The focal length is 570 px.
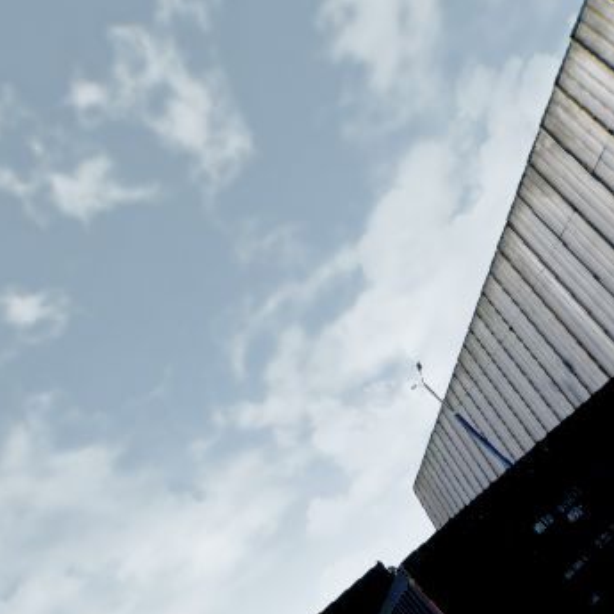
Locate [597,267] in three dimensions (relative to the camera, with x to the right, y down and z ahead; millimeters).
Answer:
(10145, -1187, 19653)

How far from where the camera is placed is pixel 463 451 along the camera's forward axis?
3488 centimetres

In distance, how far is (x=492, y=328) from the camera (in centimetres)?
2724

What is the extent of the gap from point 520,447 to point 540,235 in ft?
38.4

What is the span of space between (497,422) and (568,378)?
24.8 ft

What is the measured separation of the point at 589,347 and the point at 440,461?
67.3 ft

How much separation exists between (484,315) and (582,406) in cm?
2102

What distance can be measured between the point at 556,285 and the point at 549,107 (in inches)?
250

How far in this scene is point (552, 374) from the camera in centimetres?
2380

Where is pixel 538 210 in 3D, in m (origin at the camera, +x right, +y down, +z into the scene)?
(8.78, -3.38, 21.71)

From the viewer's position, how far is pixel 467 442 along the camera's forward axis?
33962 mm

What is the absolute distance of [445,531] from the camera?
20.6 feet

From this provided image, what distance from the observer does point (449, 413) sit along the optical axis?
115 ft

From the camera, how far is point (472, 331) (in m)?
29.1

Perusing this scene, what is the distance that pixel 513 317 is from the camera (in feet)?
83.0

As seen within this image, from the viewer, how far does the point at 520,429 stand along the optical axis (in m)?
27.6

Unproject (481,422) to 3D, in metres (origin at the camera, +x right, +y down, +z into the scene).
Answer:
(10.09, 6.81, 31.36)
